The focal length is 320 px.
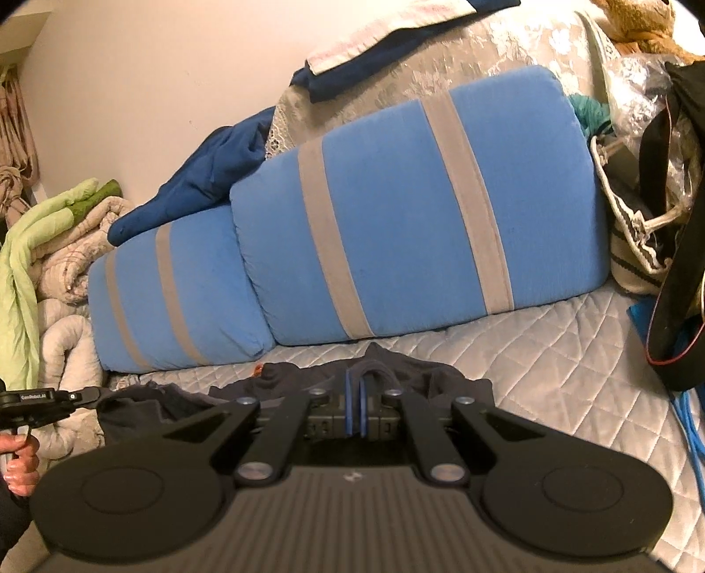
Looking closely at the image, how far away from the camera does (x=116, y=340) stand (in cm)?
69.1

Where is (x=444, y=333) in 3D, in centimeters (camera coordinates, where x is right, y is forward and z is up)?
(13.7, 46.4, -5.2)

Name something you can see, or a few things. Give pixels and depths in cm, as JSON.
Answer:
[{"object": "blue striped cushions", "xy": [414, 212], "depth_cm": 42.8}, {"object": "dark grey garment", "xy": [423, 377], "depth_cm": 37.2}]

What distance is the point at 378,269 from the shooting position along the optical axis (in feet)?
1.545

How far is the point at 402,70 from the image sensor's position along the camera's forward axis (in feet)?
1.500

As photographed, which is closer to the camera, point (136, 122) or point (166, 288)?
point (166, 288)

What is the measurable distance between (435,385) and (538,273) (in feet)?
0.712

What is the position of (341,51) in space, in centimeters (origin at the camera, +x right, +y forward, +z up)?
(-1.3, 43.2, 40.6)

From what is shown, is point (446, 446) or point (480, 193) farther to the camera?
point (480, 193)

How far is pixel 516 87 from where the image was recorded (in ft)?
1.110

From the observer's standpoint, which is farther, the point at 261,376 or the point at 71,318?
the point at 71,318

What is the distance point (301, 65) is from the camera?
2.149ft

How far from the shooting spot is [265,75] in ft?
2.255

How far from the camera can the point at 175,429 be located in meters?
0.068

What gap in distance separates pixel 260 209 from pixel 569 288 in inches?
19.58

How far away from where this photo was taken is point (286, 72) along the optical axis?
2.211 ft

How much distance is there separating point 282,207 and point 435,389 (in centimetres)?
35.5
